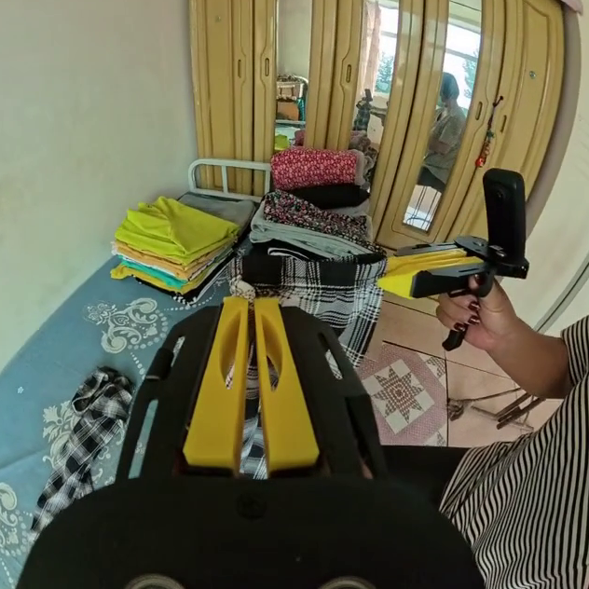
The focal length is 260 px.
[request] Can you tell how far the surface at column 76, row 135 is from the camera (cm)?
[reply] around 74.0cm
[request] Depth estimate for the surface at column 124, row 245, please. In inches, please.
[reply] around 36.7in
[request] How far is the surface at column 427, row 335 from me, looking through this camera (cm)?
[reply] around 199.1cm
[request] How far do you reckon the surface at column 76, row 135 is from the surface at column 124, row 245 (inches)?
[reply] around 22.0in
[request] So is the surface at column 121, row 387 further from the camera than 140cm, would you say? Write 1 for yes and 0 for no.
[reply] 0
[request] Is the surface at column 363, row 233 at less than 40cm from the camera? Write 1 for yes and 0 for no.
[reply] 0
